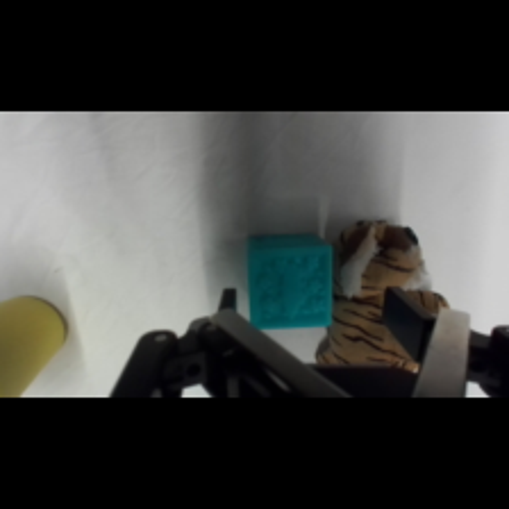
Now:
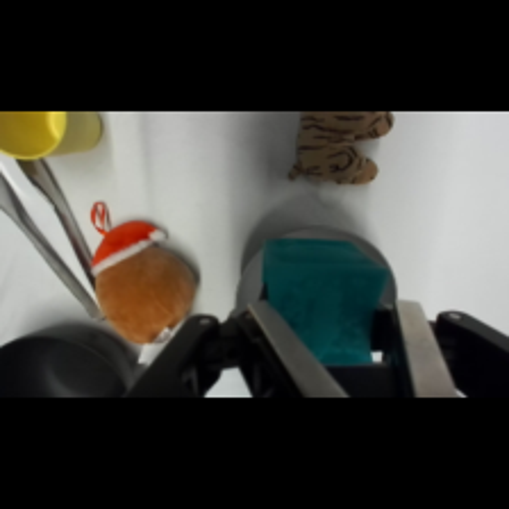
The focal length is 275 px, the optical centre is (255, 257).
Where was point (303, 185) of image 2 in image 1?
hidden
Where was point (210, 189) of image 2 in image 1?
hidden
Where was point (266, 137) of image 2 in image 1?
hidden
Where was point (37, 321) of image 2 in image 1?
out of view
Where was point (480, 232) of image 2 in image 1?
out of view
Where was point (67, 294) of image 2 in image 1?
out of view
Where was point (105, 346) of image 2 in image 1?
out of view
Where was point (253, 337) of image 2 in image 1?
on the gripper
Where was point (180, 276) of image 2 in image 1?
out of view
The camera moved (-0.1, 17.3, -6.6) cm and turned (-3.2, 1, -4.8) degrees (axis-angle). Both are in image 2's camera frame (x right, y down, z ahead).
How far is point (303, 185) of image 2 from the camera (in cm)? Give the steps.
In image 1: hidden, so can't triangulate
Estimated depth ≈ 31.3 cm
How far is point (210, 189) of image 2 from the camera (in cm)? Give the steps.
In image 1: hidden, so can't triangulate
Estimated depth ≈ 31.3 cm
